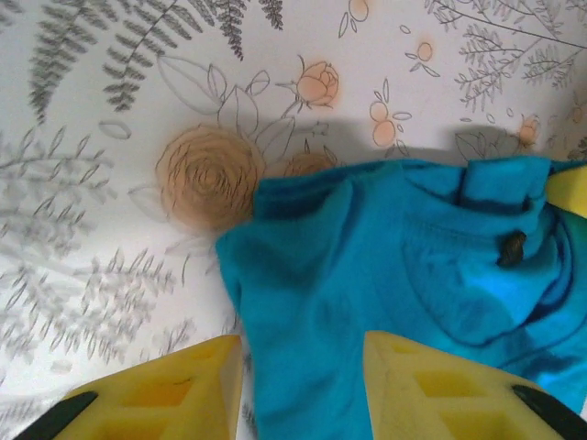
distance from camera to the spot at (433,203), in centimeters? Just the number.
16.4
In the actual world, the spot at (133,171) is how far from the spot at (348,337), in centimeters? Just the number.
9.8
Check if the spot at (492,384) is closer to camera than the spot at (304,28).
Yes
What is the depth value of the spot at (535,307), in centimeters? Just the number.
19.1
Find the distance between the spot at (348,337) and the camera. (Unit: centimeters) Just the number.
13.6
